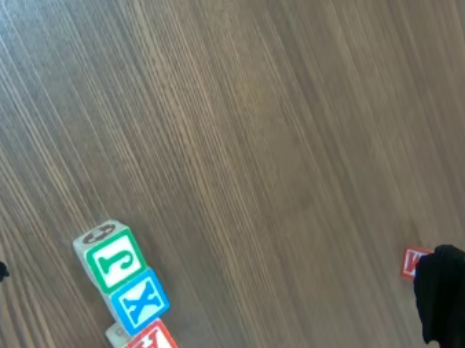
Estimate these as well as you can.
Query: Quick one: fingertip distance to the green-faced cube in millimetres?
Result: 179 mm.
